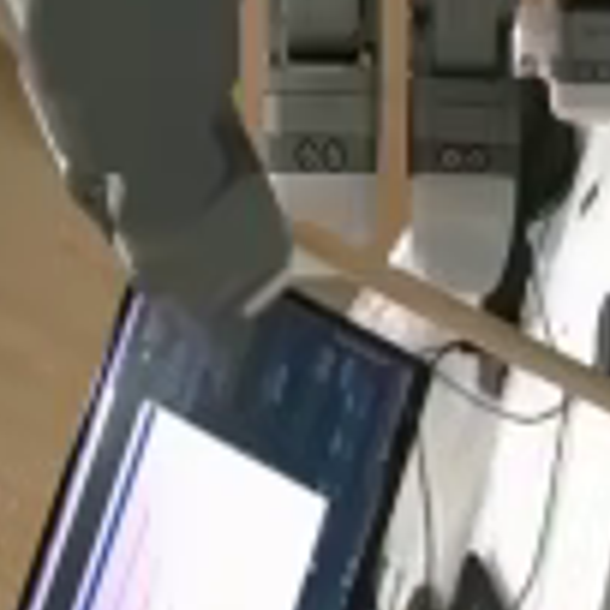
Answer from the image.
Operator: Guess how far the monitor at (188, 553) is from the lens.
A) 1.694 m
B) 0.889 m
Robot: B)
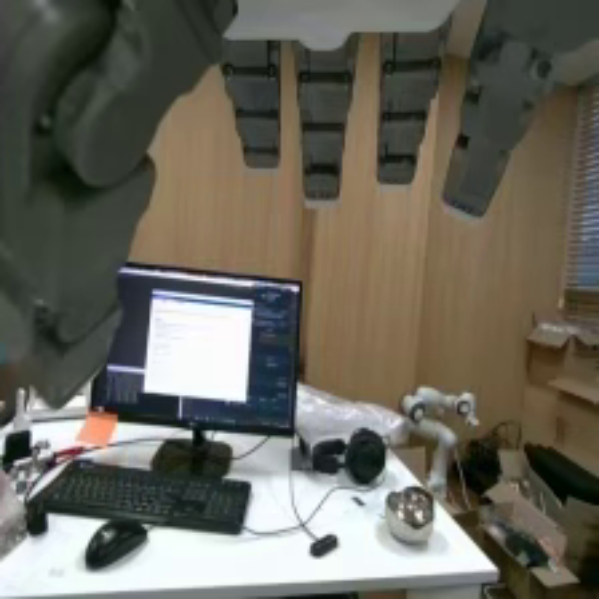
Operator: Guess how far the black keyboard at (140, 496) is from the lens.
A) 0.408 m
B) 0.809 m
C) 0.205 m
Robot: B)
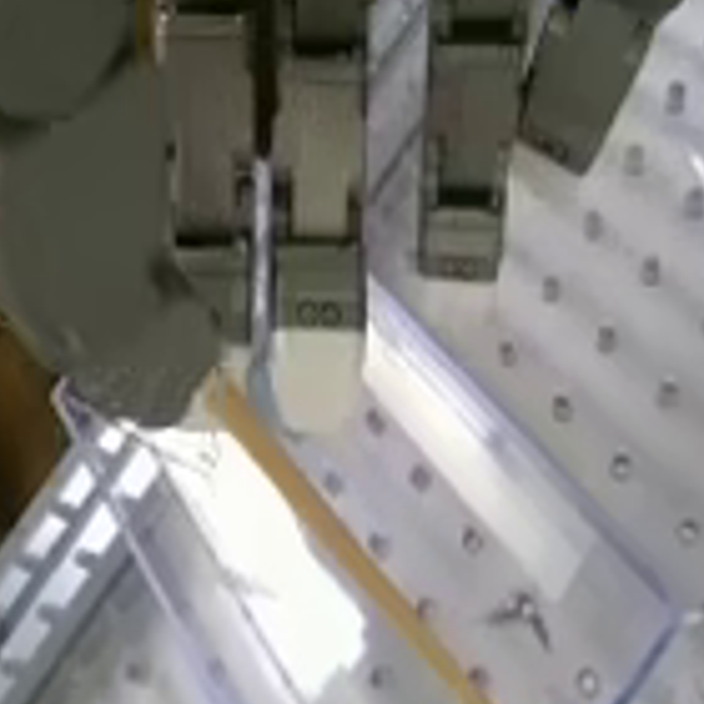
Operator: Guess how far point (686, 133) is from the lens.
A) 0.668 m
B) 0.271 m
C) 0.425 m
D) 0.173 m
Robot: B)
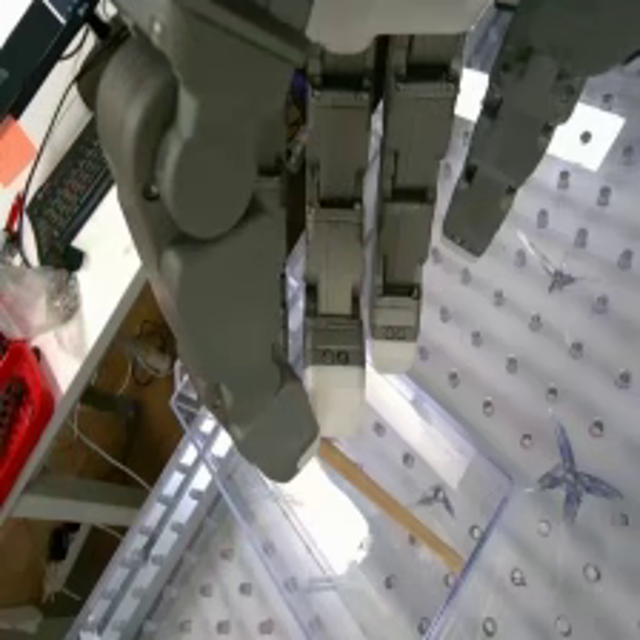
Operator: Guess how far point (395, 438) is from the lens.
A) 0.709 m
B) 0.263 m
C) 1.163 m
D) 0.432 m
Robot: B)
